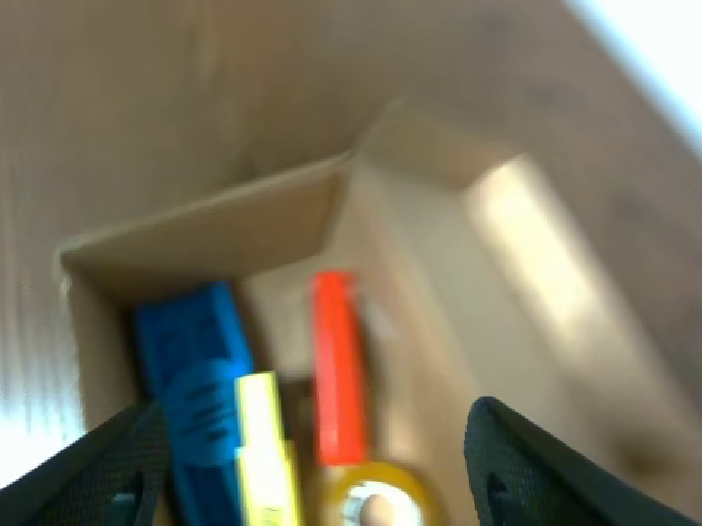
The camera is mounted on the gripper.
Question: If someone who confuses left with right were asked to point at the object on the right here, which would they point at, the blue magnetic whiteboard duster or the tape roll?
Answer: The blue magnetic whiteboard duster.

Question: Turn this photo 90° to the right: does the tape roll end up below or above the blue magnetic whiteboard duster?
Answer: Below.

Question: With a dark bar growing down from the image's top, would the tape roll stay uncovered longer than the blue magnetic whiteboard duster?
Answer: Yes.

